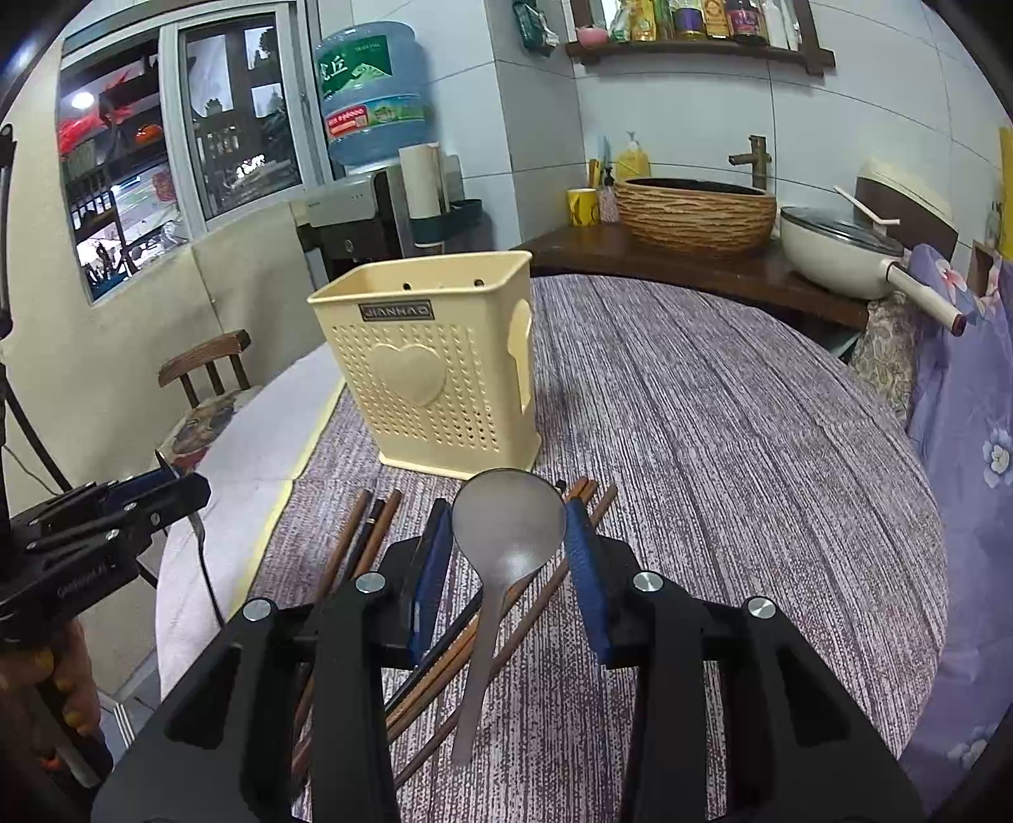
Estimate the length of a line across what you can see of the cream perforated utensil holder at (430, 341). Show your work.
Real span ≈ 16.7 cm
Edge pixels: (418, 257), (433, 473)
Span in pixels = √((433 - 418)² + (473 - 257)²) = 217 px
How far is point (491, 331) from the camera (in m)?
0.21
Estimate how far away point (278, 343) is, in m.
0.93
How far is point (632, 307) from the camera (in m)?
0.51
